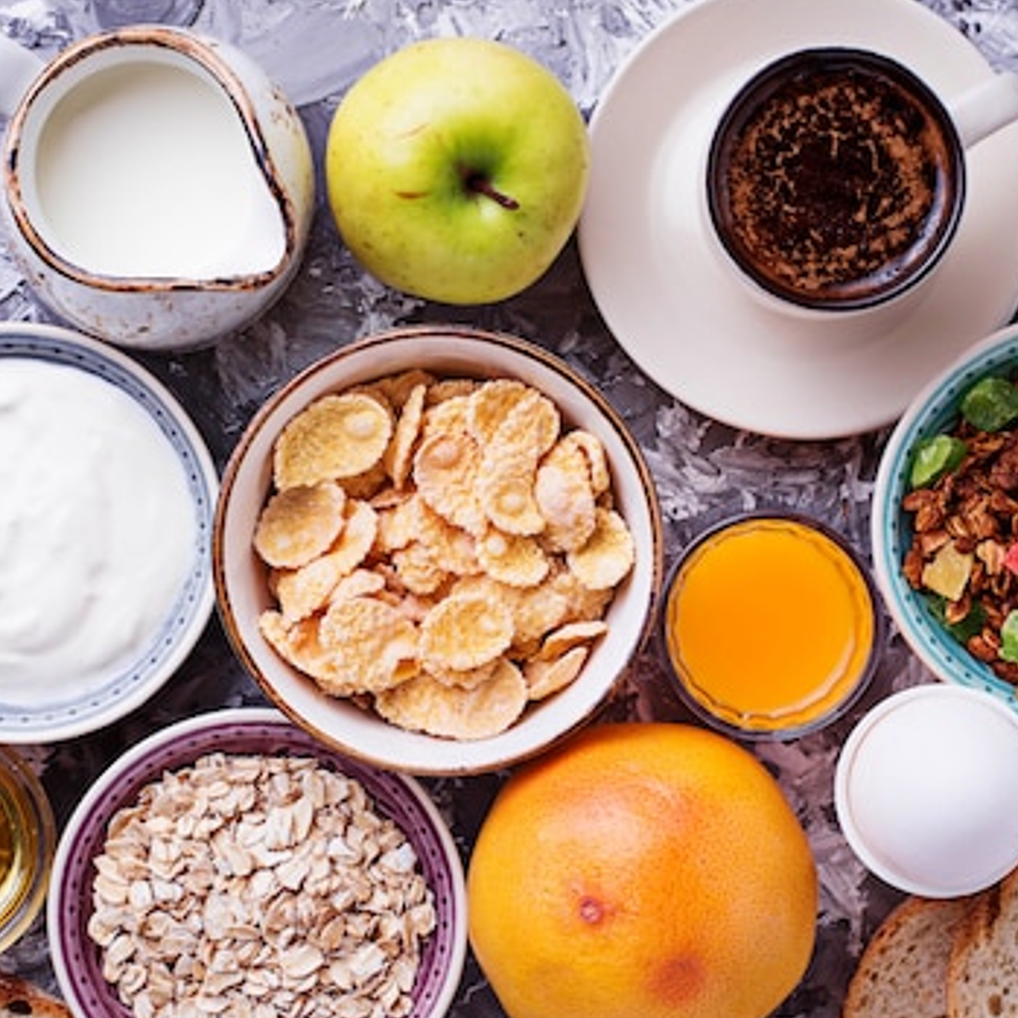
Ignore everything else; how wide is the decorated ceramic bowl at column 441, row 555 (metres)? Edge to edge, the decorated ceramic bowl at column 441, row 555 spans 0.120 metres.
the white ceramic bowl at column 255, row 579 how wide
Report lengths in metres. The white ceramic bowl at column 255, row 579 is roughly 0.120 metres across.
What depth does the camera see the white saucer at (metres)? The depth of the white saucer is 0.724 metres.
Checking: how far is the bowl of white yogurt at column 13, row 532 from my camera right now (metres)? The range from the camera to the bowl of white yogurt at column 13, row 532 is 0.701 metres.
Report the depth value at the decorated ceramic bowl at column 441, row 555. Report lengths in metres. The decorated ceramic bowl at column 441, row 555 has a depth from the camera of 0.697 metres.
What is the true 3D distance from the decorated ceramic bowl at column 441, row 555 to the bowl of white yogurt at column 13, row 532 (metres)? The real-world distance between the decorated ceramic bowl at column 441, row 555 and the bowl of white yogurt at column 13, row 532 is approximately 0.117 metres.
